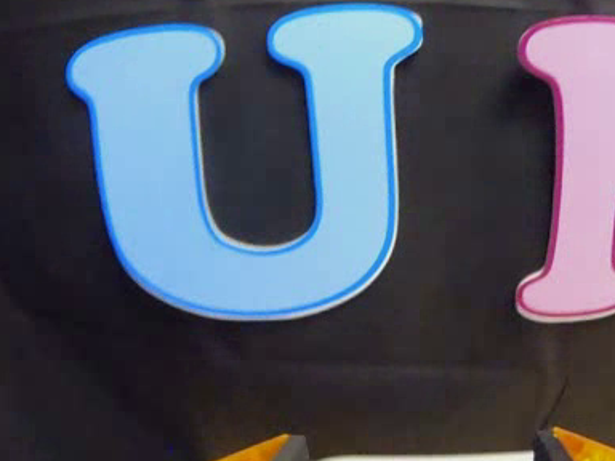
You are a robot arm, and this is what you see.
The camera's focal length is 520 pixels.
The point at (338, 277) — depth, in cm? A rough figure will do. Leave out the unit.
47
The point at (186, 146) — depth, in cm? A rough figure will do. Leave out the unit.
45
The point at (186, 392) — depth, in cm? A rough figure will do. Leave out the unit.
58
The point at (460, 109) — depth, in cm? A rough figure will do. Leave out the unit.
41
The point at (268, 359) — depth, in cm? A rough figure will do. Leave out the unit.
53
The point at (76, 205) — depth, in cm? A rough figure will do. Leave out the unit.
51
